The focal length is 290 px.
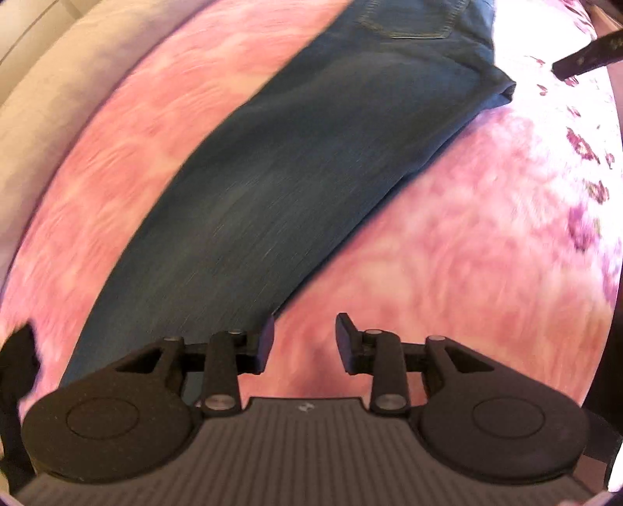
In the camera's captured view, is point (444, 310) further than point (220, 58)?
No

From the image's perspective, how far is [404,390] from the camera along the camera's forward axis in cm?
6.7

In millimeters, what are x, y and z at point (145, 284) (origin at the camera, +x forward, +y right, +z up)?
(260, -171, -27)

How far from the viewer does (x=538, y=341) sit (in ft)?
0.580

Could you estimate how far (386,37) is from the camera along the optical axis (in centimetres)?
26.8

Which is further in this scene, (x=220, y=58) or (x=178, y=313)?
(x=220, y=58)

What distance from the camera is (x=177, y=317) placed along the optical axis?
0.801 ft

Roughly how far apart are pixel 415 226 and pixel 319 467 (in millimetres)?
205

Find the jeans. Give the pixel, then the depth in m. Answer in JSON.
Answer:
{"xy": [296, 164], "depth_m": 0.251}

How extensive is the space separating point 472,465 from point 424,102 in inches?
11.05

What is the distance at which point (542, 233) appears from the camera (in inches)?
7.68

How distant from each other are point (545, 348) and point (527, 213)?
118 mm

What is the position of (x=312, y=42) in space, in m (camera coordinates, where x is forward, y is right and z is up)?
(0.300, 0.000, 0.279)

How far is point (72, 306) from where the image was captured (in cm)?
29.0

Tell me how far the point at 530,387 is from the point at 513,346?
16.3 cm

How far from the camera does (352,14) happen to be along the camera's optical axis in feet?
0.981

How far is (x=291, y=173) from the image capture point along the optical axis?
0.250m
